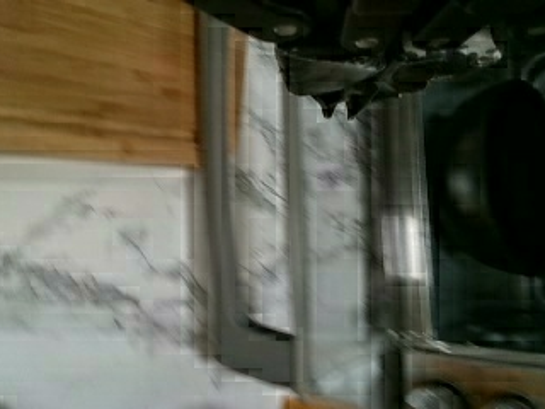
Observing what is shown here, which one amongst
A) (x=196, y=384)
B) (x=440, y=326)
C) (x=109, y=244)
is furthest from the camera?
(x=440, y=326)

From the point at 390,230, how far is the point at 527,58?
281 mm

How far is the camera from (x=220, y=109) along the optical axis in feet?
1.084

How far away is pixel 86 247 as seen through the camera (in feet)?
0.979

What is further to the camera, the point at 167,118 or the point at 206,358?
the point at 206,358

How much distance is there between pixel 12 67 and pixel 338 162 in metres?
0.267

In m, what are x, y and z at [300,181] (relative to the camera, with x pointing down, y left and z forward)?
(-0.013, -0.016, 0.305)

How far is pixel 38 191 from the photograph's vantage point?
11.18 inches

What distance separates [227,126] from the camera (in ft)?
1.092

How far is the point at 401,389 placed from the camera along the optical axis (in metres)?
0.432

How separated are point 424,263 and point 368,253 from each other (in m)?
0.050

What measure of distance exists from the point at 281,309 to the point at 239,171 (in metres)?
0.108

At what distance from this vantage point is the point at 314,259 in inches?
16.55

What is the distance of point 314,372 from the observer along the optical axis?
1.000 feet

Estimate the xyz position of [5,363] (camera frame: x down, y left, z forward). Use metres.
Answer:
(0.081, 0.136, 0.265)

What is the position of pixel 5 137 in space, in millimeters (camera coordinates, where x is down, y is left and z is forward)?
(-34, 134, 260)

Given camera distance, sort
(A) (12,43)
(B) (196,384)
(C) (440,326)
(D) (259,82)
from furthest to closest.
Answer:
(C) (440,326), (D) (259,82), (B) (196,384), (A) (12,43)

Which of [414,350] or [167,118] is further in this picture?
[414,350]

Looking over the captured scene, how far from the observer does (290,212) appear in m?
0.304

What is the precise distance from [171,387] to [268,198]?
149 mm

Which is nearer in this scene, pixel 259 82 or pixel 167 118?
pixel 167 118

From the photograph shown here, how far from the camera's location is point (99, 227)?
30.5cm

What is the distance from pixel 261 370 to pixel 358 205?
0.661 ft
